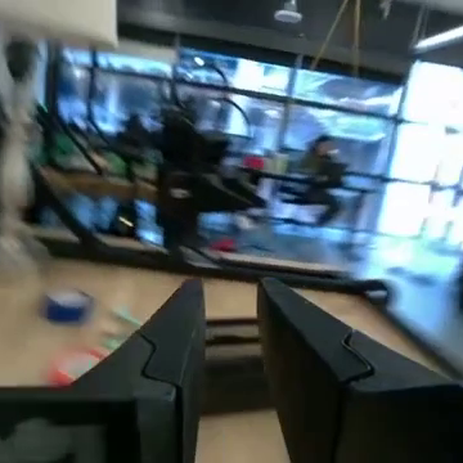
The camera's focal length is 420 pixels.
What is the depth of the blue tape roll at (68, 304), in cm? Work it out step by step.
True size: about 5.9 cm
Edges: (44, 307), (91, 307)
Size in pixels = 91 - 44 = 47 px
Depth = focal length * true size / size in pixels = 420 * 5.9 / 47 = 52.7 cm
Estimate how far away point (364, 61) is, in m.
3.896
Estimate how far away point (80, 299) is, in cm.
55.3
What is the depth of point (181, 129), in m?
0.632
